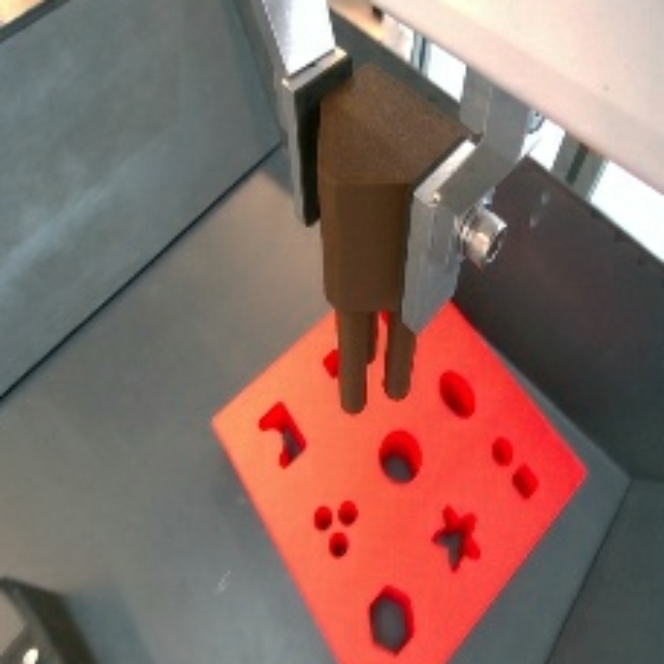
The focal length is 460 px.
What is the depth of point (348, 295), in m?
0.136
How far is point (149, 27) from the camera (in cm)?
50.2
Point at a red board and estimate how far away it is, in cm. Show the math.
Pixel: (397, 525)
Edges: (291, 572), (519, 391)
Apparent size = sqrt((519 - 291)**2 + (572 - 391)**2) = 291 px
Real size ~ 22.9 cm
Distance = focal length * real size / apparent size = 460 * 22.9 / 291 = 36.2 cm
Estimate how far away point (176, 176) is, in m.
0.524
